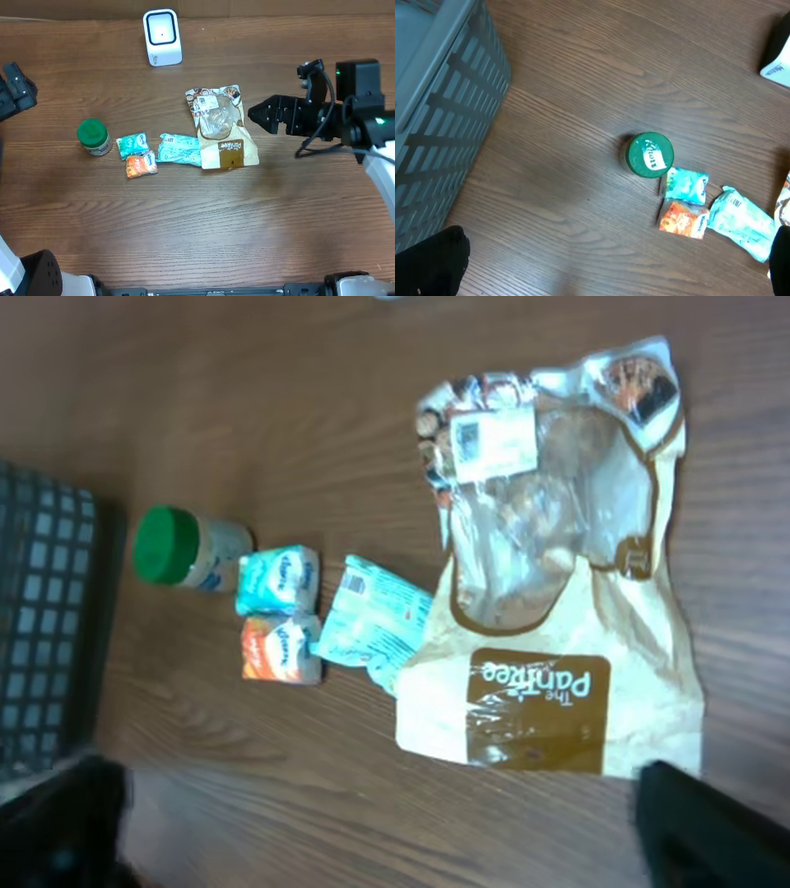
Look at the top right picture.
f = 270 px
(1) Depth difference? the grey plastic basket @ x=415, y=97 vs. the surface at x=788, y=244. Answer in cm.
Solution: 8.9
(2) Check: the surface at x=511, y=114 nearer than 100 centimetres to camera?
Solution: yes
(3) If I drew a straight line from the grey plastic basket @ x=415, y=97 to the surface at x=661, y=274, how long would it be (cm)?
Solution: 43.6
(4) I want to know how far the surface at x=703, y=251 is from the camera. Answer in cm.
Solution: 45.2
